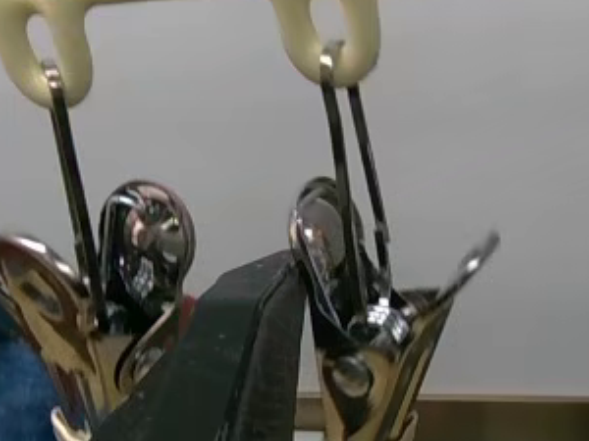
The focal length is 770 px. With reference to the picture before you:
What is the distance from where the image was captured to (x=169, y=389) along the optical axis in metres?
0.074

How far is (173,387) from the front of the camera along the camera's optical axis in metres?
0.074

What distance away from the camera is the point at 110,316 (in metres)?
0.141

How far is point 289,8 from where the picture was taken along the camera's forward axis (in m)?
0.131

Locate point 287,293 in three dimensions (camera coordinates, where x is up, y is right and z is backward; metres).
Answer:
(-0.009, -0.001, -0.096)

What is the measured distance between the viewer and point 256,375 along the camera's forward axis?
0.254 ft

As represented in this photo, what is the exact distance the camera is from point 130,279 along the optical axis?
0.141 m

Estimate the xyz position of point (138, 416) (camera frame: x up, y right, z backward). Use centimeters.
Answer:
(-1.8, -1.4, -7.2)

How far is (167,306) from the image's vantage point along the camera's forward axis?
0.468ft

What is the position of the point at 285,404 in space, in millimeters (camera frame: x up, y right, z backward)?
(-21, -1, -89)

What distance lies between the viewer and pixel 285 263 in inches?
3.97

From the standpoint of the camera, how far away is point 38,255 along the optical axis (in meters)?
0.139
